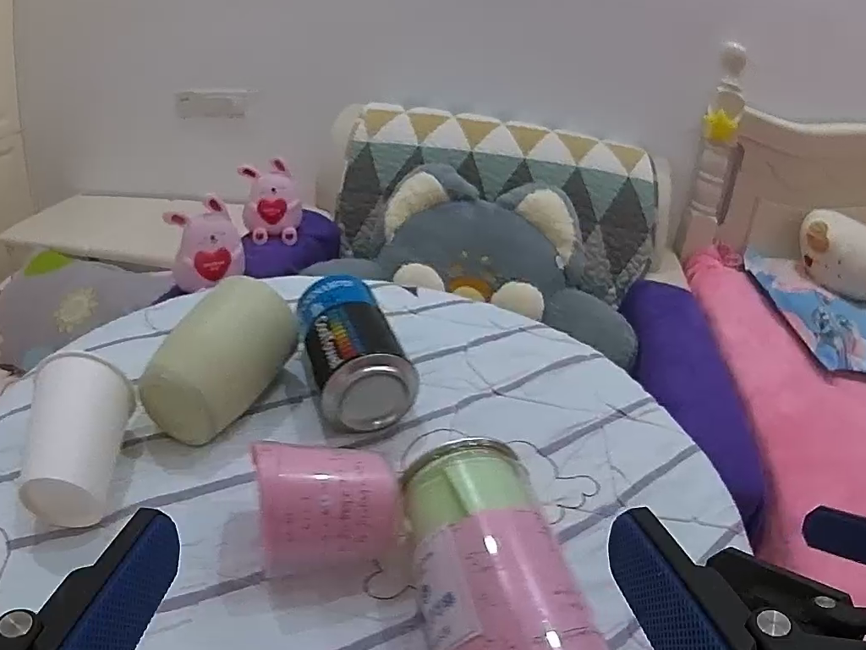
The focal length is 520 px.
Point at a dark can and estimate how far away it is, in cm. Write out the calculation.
Position in the image: (366, 380)
Opposite edges: (307, 368), (396, 339)
Size in pixels = sqrt((396 - 307)**2 + (368 - 339)**2) = 94 px
Physical size ~ 6.1 cm
Depth = focal length * physical size / size in pixels = 520 * 6.1 / 94 = 33.7 cm
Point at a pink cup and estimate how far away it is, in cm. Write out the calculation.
Position in the image: (328, 506)
Opposite edges: (260, 510), (399, 492)
Size in pixels = sqrt((399 - 260)**2 + (510 - 492)**2) = 140 px
Physical size ~ 6.6 cm
Depth = focal length * physical size / size in pixels = 520 * 6.6 / 140 = 24.5 cm
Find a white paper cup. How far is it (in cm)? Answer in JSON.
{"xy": [84, 399], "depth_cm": 26.4}
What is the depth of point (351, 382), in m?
0.31
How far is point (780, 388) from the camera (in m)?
0.66
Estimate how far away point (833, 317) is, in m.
0.71
